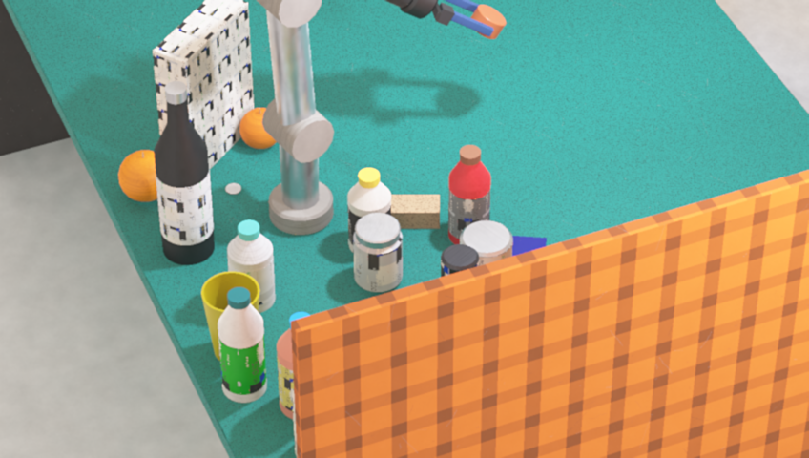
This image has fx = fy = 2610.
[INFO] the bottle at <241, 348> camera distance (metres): 3.50
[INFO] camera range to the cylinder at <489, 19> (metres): 3.83
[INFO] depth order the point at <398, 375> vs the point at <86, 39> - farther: point at <86, 39>
